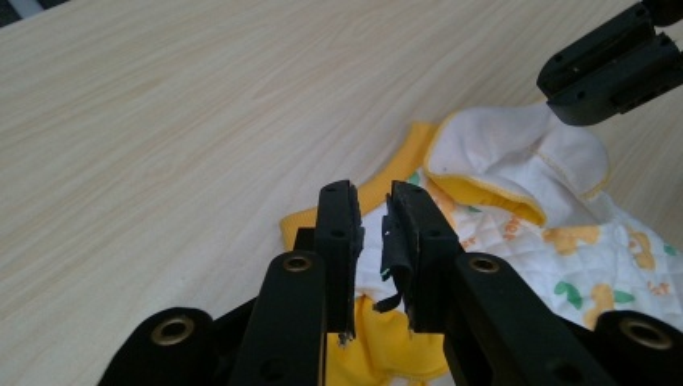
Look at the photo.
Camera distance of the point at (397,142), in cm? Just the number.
23.0
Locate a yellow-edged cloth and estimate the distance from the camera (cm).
(516,201), 18.4 cm
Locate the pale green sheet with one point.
not in this picture
